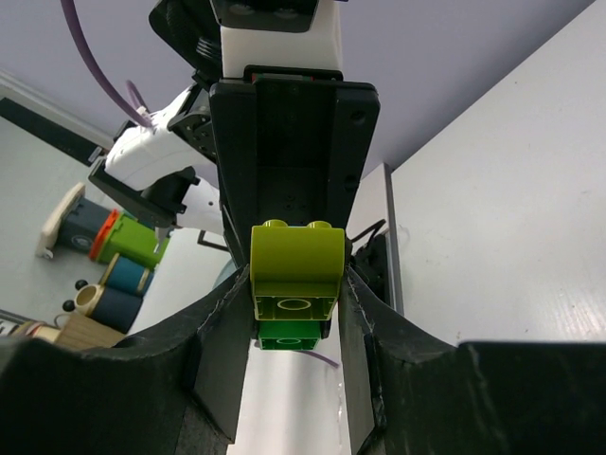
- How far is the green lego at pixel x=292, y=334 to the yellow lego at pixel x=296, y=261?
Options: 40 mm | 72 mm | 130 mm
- 72 mm
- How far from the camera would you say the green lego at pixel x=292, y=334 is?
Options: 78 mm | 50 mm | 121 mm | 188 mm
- 188 mm
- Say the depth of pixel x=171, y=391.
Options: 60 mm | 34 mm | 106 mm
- 60 mm
